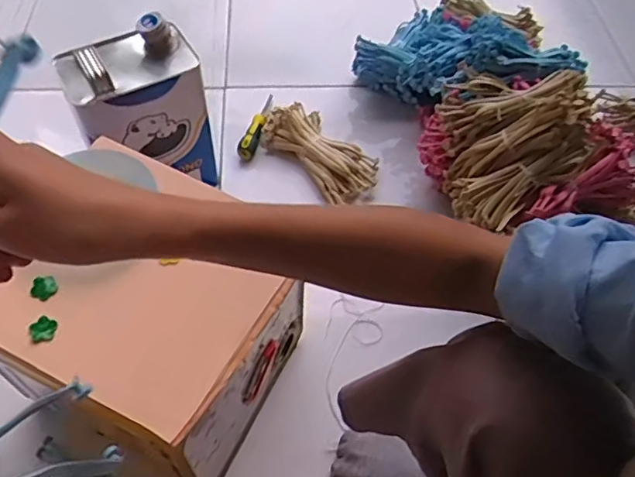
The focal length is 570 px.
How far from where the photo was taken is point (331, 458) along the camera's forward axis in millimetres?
679

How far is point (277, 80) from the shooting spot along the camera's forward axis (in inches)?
62.29

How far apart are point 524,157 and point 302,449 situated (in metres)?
0.470

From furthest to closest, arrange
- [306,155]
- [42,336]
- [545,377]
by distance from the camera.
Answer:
1. [306,155]
2. [42,336]
3. [545,377]

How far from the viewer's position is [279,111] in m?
0.915

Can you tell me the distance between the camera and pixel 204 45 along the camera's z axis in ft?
4.324

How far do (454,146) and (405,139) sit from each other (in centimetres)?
22.3

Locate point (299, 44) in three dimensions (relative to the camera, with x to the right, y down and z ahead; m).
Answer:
(-0.046, -0.495, 1.464)

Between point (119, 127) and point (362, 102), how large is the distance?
1.474ft

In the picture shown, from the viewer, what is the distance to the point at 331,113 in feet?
3.461

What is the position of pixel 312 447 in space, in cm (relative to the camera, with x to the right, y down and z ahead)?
(-0.6, 25.0, 68.8)

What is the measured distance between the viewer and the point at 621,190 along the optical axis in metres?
0.807

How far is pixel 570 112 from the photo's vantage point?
0.730 m

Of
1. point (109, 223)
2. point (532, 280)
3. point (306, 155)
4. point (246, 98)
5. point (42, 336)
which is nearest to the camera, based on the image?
point (109, 223)

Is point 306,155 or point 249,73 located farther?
point 249,73

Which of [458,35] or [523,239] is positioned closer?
[523,239]

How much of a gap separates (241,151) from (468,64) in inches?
14.26

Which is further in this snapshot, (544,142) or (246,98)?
(246,98)

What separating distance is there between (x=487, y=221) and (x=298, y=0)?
80.7 cm

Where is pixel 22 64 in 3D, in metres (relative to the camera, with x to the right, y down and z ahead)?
(-0.131, -0.077, 0.253)

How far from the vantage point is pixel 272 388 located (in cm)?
71.8

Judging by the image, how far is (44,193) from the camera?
0.262 m

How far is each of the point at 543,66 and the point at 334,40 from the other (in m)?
0.689
